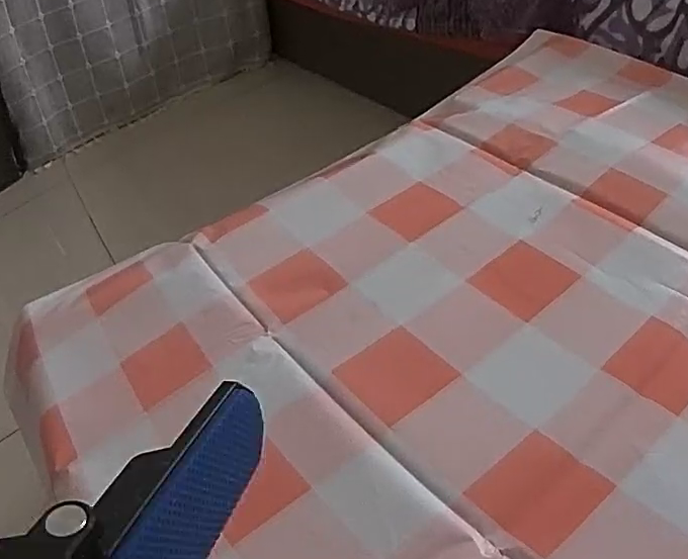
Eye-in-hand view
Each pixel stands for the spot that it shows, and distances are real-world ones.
### dist the spot at pixel (385, 432) to the spot at pixel (462, 165)?
Roughly 27cm

### Pick the farther one: the spot at pixel (462, 165) or the spot at pixel (392, 116).
The spot at pixel (392, 116)

### How far into the scene is the spot at pixel (335, 316), counting from the camera?
Roughly 42cm

### How far away does the spot at pixel (385, 432) sit from the point where this was shot?
Roughly 34cm

### distance from camera to the spot at pixel (213, 85)?
Roughly 144cm

